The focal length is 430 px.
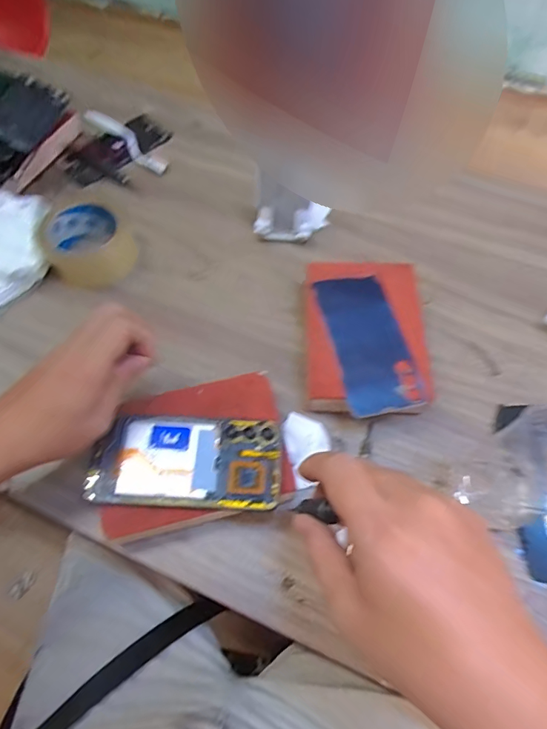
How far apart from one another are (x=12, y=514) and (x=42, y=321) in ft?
2.771

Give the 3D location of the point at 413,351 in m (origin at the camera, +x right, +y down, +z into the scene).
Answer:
(0.133, -0.012, 0.413)

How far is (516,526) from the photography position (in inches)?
14.68

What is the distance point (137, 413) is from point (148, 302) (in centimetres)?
15.6

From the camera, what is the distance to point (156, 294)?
49.4 centimetres

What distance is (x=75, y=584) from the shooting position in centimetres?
52.0

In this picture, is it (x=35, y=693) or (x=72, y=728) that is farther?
(x=35, y=693)

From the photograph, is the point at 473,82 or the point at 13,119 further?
the point at 473,82

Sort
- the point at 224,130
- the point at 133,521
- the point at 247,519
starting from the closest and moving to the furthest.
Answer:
the point at 133,521
the point at 247,519
the point at 224,130

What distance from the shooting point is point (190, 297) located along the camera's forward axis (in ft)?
1.613

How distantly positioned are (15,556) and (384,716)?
39.65 inches

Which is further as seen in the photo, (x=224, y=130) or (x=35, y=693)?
(x=224, y=130)

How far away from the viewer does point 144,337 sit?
0.354 meters

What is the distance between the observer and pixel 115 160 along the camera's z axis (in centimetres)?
57.0

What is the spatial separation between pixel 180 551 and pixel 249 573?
62mm

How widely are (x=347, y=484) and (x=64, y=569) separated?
0.476m

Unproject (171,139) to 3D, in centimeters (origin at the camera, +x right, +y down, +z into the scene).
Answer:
(-14.4, -31.7, 61.3)

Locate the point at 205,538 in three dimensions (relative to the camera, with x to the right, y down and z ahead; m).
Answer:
(-0.059, 0.152, 0.378)

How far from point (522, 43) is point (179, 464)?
2.173 m

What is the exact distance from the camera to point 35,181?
1.877ft

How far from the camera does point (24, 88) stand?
0.556m

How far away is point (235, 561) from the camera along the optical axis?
36.9 cm

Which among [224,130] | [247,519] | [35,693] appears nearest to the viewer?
[247,519]
